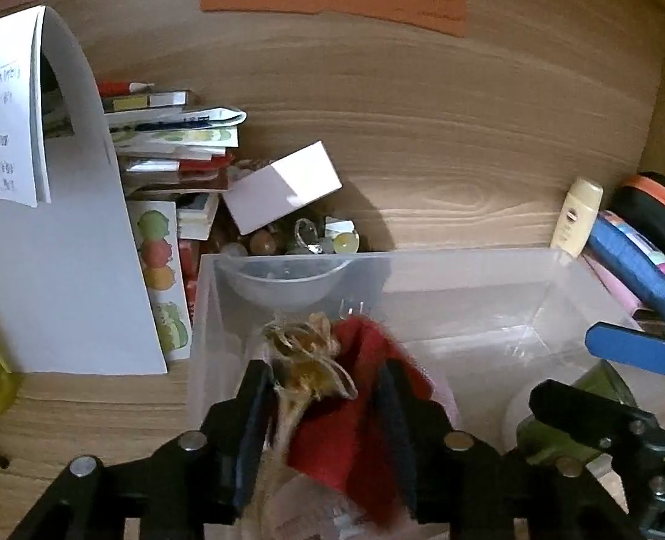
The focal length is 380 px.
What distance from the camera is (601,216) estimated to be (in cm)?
34.0

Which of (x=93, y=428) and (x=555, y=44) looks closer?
(x=93, y=428)

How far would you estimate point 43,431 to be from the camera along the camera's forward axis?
0.162m

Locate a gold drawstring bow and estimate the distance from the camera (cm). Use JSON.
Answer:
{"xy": [309, 376], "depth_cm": 11.1}

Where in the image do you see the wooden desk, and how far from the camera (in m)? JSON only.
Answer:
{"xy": [85, 418], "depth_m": 0.178}

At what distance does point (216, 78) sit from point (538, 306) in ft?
1.006

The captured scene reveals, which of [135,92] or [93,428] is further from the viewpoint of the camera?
[135,92]

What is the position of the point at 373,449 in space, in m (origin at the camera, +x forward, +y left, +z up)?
(0.105, -0.013, -0.055)

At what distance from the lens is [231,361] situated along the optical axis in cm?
19.4

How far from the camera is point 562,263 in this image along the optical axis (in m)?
0.244

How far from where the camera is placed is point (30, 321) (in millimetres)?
176

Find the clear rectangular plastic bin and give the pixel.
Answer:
(560, 272)

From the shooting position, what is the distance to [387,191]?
12.79 inches

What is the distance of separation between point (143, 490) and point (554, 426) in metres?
0.140

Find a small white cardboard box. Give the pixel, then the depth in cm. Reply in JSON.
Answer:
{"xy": [283, 187], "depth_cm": 22.7}

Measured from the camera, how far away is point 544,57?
0.272m

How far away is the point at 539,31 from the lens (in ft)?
0.840

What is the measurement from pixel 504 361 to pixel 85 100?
29.5 cm

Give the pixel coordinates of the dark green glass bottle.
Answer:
(595, 379)

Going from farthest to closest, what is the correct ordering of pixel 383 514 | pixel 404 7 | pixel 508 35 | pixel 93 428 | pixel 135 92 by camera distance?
pixel 508 35, pixel 404 7, pixel 135 92, pixel 93 428, pixel 383 514

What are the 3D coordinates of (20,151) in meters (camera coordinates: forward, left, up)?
(0.087, 0.103, 0.040)

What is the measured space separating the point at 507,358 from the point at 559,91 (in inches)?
10.51
